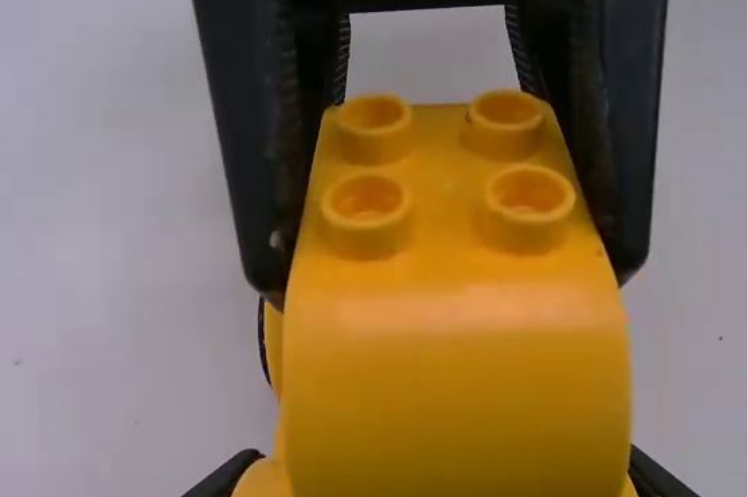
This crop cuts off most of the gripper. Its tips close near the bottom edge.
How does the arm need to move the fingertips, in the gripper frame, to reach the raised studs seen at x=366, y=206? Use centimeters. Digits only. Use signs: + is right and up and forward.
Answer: (-0.8, 5.4, -1.2)
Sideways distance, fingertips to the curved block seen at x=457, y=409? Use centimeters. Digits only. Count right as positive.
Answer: 0.2
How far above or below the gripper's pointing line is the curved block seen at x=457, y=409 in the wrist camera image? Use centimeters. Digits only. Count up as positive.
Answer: 4.0
